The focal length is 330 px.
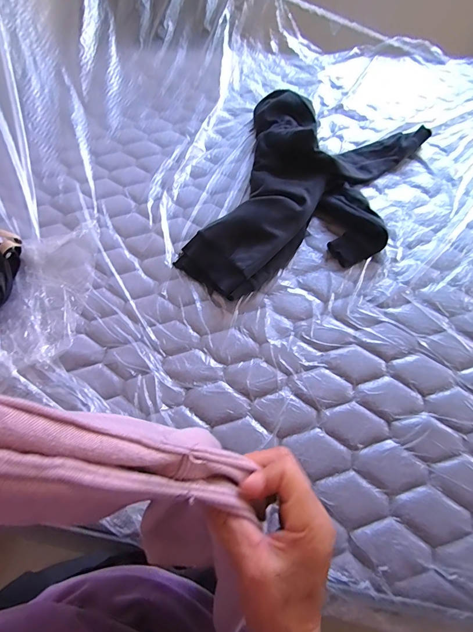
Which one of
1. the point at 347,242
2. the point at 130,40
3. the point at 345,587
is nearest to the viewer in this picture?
the point at 345,587

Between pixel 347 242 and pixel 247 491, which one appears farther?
pixel 347 242

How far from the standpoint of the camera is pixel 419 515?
24.92 inches

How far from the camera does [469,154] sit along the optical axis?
3.587ft

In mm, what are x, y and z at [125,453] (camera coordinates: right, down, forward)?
(-55, 67, 164)

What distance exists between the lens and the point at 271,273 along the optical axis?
886mm

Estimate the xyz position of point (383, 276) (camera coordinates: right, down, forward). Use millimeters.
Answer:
(388, -104, 885)

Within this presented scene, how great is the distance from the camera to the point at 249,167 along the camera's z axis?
1.129m

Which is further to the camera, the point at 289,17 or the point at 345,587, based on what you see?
the point at 289,17

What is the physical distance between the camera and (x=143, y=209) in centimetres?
105.3

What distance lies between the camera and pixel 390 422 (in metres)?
0.714

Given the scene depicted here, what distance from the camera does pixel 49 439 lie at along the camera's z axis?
0.445 feet

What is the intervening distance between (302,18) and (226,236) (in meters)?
1.214

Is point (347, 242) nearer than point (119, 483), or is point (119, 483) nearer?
point (119, 483)

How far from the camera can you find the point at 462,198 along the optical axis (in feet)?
3.299

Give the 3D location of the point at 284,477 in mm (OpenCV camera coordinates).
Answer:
(30, 101, 209)

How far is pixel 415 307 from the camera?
84.0 cm

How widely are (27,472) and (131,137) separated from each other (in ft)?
4.505

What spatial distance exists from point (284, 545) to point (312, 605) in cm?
3.6

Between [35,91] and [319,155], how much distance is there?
1.016 m

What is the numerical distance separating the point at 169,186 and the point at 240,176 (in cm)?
23.4

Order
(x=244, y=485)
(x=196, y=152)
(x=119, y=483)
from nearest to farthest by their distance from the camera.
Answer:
(x=119, y=483) < (x=244, y=485) < (x=196, y=152)

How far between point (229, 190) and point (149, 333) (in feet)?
1.804
